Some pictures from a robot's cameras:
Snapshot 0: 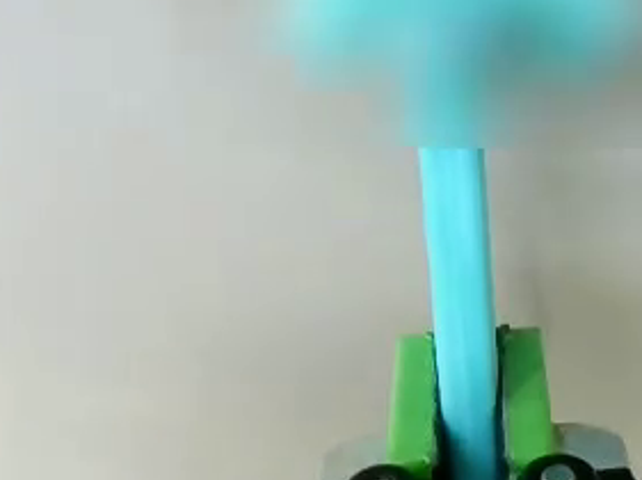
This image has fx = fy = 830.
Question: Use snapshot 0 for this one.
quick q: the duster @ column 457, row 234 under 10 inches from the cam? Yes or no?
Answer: Yes.

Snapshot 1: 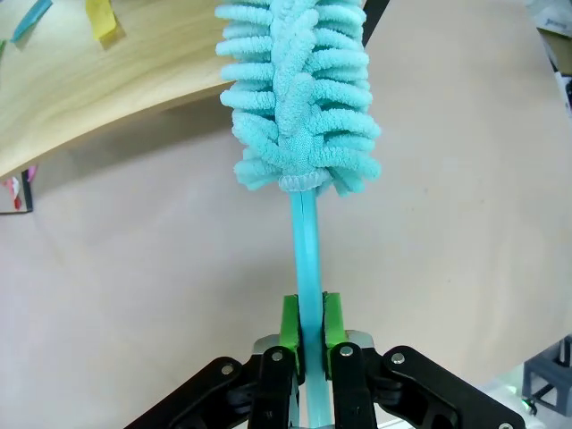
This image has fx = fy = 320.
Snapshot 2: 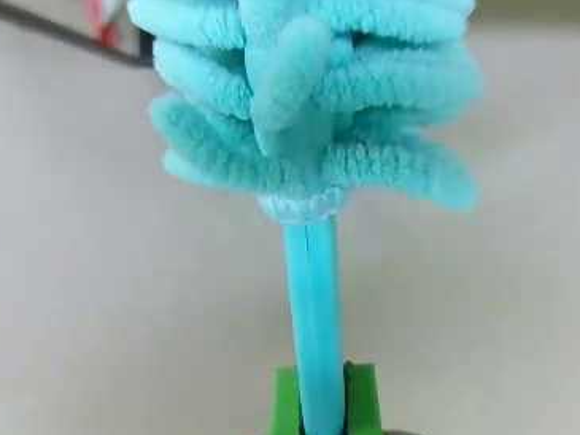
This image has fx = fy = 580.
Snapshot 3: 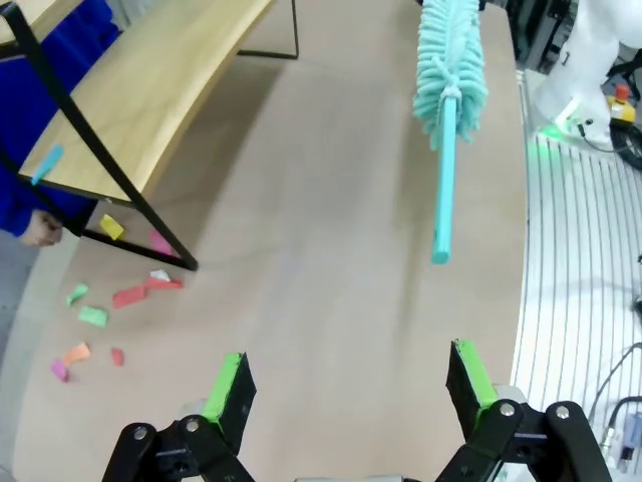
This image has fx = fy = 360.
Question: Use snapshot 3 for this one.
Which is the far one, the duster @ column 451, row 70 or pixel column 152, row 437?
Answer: The duster @ column 451, row 70.

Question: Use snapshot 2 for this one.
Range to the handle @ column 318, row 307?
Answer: 4.7 inches.

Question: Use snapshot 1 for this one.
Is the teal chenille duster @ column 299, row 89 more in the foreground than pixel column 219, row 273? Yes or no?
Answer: Yes.

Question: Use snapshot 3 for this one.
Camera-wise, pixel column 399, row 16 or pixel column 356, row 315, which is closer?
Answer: Pixel column 356, row 315.

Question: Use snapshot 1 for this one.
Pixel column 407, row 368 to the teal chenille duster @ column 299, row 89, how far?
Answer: 3.8 inches.

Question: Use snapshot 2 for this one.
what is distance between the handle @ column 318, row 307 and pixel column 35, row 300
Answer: 10.6 inches.

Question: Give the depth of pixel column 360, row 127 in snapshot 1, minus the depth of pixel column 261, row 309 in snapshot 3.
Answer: -11.7 inches.

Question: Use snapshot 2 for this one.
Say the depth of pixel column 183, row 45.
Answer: 4.3 inches.

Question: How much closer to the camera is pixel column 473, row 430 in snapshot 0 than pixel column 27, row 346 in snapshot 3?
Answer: 43.0 inches.

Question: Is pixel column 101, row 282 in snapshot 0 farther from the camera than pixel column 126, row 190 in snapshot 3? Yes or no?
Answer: Yes.

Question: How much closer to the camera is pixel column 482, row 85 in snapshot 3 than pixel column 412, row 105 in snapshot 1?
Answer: 3.3 inches.

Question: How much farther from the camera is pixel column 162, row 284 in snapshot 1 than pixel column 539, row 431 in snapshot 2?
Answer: 2.2 inches.

